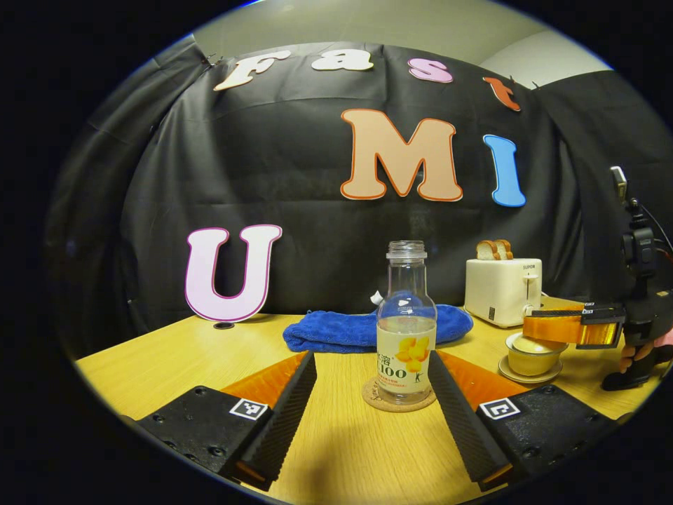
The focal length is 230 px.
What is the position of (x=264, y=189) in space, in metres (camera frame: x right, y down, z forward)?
(-0.194, -0.186, 0.553)

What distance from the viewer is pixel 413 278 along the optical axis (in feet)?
0.612

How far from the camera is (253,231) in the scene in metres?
0.558

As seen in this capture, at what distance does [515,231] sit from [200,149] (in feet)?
3.447

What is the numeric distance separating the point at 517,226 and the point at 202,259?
95.0 cm

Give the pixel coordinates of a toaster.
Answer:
[503, 289]

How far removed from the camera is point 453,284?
0.566 metres

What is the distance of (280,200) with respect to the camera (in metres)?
0.556

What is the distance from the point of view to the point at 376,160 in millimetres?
553

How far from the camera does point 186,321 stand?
47.6cm

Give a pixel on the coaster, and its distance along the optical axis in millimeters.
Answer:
(400, 407), 168 millimeters

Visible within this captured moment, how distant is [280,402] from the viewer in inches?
3.16

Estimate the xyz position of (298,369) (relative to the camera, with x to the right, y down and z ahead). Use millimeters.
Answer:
(-25, 78, 116)

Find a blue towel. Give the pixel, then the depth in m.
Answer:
(345,330), 0.366 m

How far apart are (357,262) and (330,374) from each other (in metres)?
0.352

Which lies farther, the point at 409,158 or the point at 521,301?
the point at 409,158

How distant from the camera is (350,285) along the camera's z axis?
1.881 ft

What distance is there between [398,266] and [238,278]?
0.494m

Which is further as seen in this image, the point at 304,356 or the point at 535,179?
the point at 535,179

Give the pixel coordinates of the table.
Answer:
(191, 358)

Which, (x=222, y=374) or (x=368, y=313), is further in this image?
(x=368, y=313)

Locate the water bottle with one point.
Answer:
(406,330)
